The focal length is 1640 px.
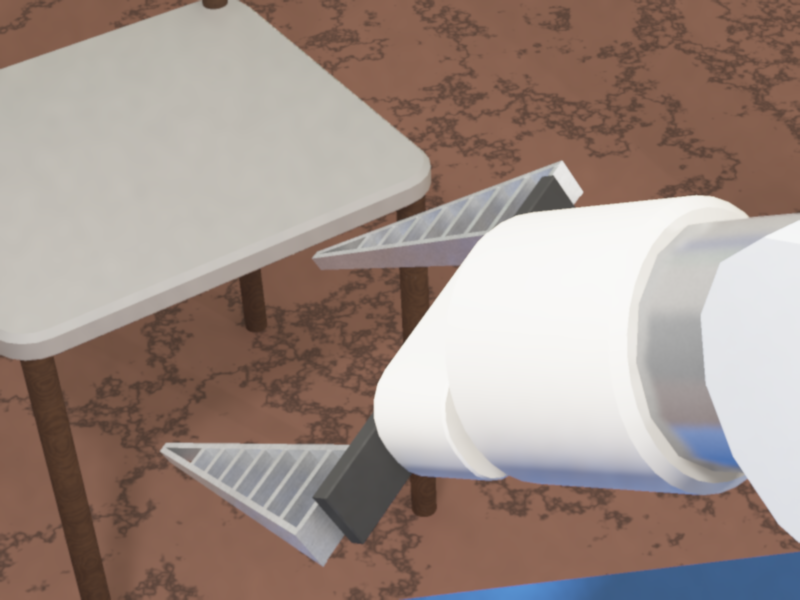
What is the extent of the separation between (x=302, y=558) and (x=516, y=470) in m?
1.36

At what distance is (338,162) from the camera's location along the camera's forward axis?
152.6 cm

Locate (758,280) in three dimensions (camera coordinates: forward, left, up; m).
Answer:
(0.335, -0.073, 0.004)

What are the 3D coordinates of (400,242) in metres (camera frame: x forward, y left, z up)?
(0.536, 0.000, 0.019)

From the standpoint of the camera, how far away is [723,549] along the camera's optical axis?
174.6 cm

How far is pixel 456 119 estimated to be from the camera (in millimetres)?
2396

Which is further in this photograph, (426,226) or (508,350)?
(426,226)

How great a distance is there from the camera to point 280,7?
2666 millimetres

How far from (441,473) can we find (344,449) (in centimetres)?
2.9

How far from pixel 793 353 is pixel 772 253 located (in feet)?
0.07

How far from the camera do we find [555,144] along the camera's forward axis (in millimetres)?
2337

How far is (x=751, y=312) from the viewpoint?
342 mm

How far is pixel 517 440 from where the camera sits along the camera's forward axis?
16.29 inches

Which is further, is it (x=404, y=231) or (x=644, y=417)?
(x=404, y=231)

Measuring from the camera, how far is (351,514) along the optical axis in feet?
1.44

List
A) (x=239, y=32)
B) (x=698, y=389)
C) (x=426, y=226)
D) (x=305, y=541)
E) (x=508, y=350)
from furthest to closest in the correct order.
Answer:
(x=239, y=32) → (x=426, y=226) → (x=305, y=541) → (x=508, y=350) → (x=698, y=389)

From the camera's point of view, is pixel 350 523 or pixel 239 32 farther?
pixel 239 32

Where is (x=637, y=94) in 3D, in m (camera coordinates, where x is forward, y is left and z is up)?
(2.427, -0.352, 0.305)

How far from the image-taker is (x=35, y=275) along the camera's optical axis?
1.41m

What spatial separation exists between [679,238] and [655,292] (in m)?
0.02

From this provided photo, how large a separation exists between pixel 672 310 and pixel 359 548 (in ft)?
4.67

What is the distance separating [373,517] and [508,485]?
139.9 centimetres

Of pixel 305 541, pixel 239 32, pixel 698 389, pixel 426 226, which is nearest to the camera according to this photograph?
pixel 698 389
